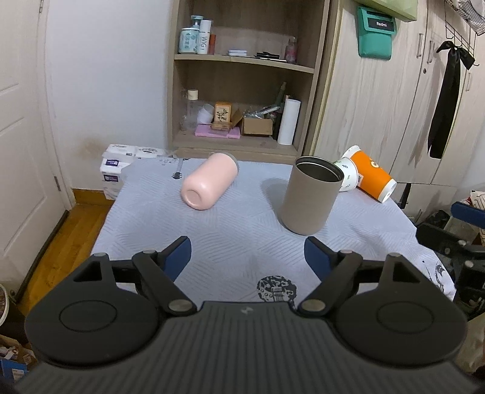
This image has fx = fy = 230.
Question: What's the actual width across the pink tumbler seen at (202, 188), in centimeters?
Answer: 5.7 cm

Question: What's the straight distance from the grey patterned cloth seen at (245, 256) over to the taupe metal tumbler seen at (302, 200), in centimeters?
Answer: 10.9 cm

Question: Need the taupe metal tumbler seen at (302, 200)'s length. I need it in centimeters.
Answer: 12.1 cm

Question: What's the actual width across the taupe metal tumbler seen at (302, 200), in centimeters?
Answer: 7.1 cm

